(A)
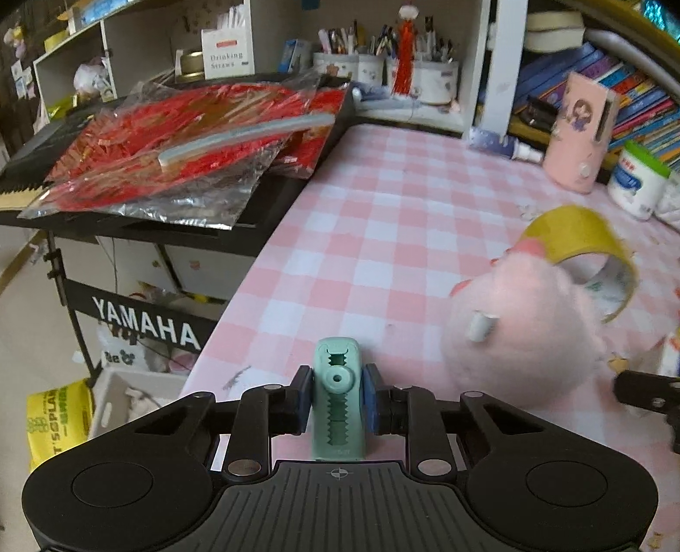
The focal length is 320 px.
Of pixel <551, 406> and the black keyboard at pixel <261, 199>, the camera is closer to pixel <551, 406>.
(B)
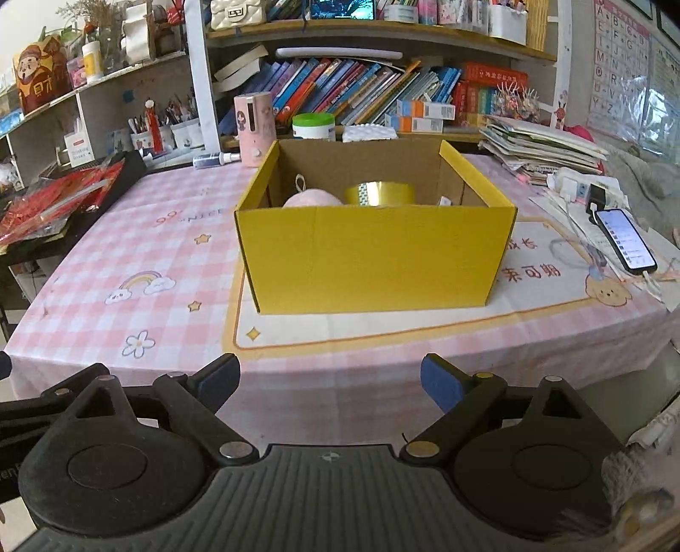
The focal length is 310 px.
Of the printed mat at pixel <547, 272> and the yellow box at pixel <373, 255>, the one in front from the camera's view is the yellow box.
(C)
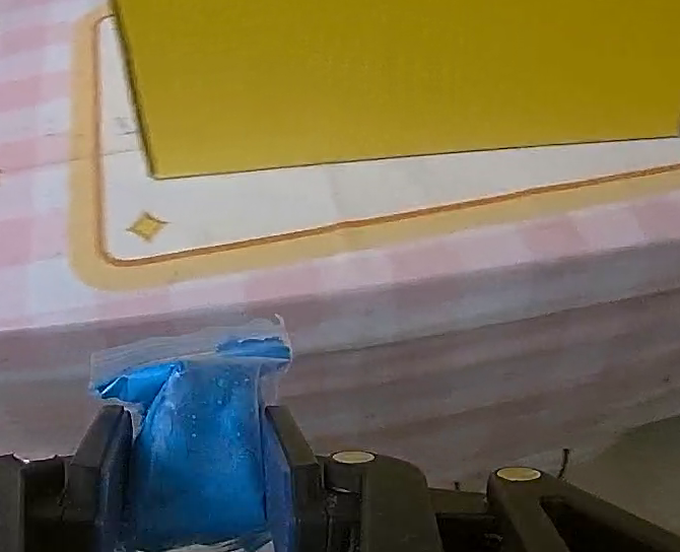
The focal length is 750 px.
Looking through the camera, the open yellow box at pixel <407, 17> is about 27 centimeters away.
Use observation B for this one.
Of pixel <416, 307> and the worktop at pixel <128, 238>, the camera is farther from the worktop at pixel <128, 238>.
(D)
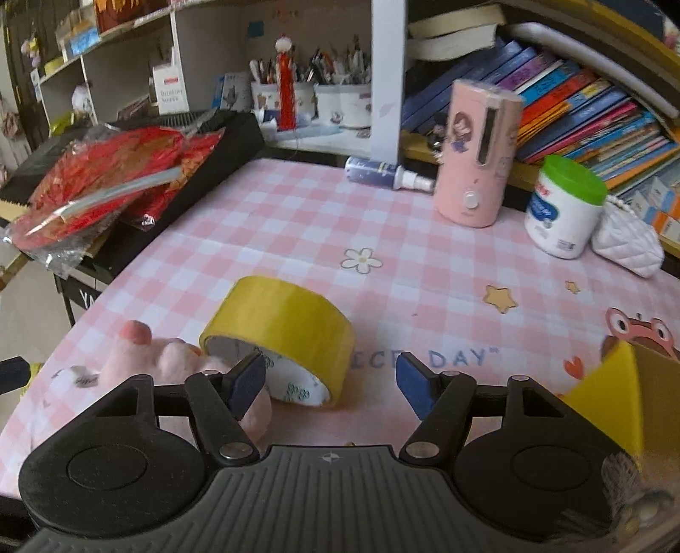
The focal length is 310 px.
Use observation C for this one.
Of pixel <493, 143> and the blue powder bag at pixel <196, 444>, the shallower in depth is the blue powder bag at pixel <196, 444>.
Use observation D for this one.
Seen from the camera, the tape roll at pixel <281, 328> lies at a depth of 17 centimeters.
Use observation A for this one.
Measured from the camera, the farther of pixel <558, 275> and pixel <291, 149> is pixel <291, 149>.
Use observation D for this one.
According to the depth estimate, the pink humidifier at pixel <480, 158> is 29 centimeters from the camera.
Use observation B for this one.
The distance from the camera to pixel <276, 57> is 67 centimeters.
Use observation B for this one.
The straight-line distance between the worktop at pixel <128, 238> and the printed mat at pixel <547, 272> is 66 centimeters.
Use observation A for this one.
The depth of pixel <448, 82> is 54 centimeters.
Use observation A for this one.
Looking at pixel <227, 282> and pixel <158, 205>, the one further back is pixel <227, 282>.
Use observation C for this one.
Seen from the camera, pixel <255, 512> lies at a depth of 12 centimeters.
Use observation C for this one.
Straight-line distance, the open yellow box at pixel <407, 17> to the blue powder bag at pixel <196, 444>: 20 centimeters.
